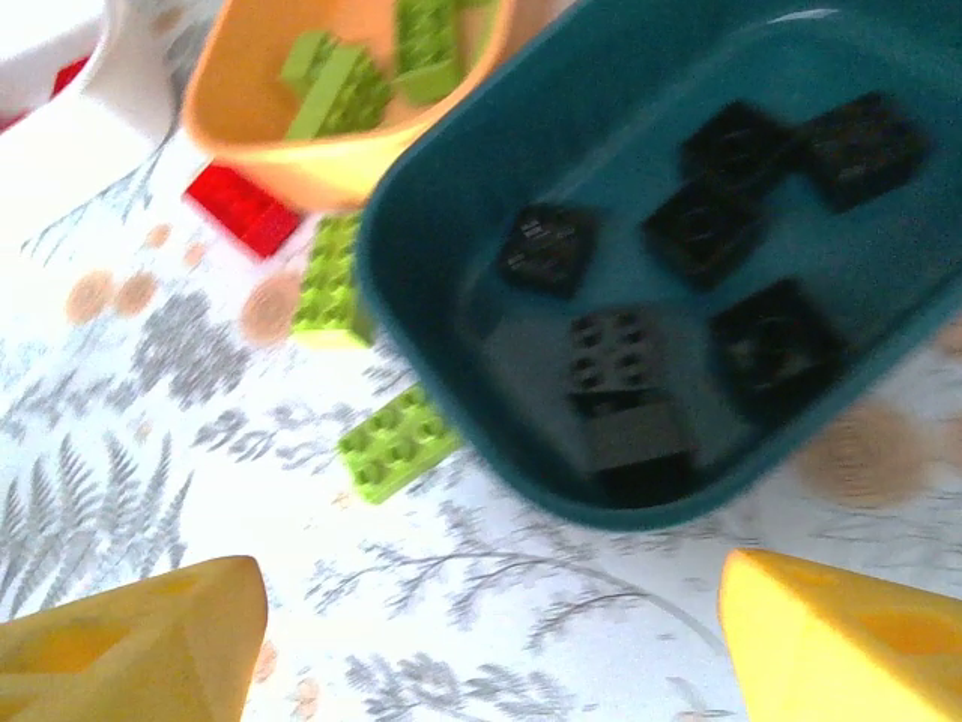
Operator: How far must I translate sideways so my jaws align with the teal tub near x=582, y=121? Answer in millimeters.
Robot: right 42
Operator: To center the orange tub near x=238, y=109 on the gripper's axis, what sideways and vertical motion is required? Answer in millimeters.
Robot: left 127, up 62
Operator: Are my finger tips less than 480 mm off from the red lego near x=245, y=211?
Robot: yes
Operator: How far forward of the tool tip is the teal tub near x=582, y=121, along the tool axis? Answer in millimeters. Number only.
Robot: 199
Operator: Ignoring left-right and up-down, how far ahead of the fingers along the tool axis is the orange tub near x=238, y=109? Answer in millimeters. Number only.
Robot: 260
